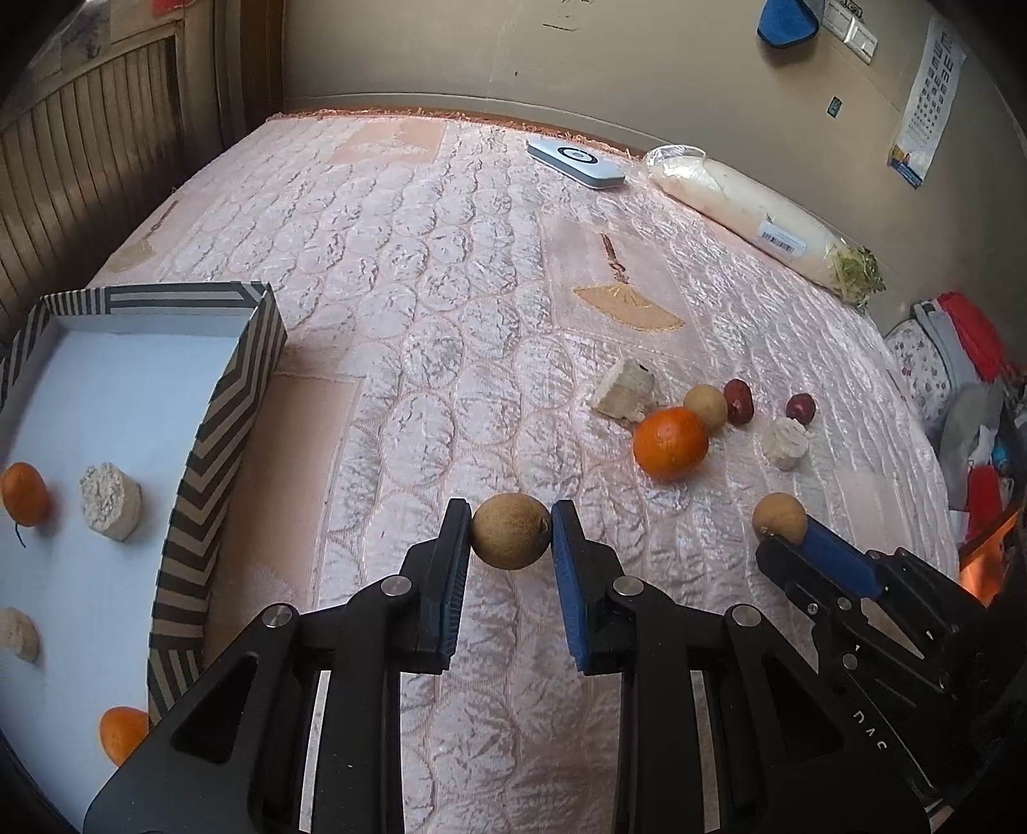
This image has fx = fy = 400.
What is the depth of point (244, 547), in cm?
12.0
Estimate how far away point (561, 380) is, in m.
0.190
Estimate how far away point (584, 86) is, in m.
0.479
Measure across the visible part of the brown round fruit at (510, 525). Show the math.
Physical span: about 2.3 cm
Opposite edges: (510, 493), (510, 570)
Span in the image = 570 - 493 = 77 px
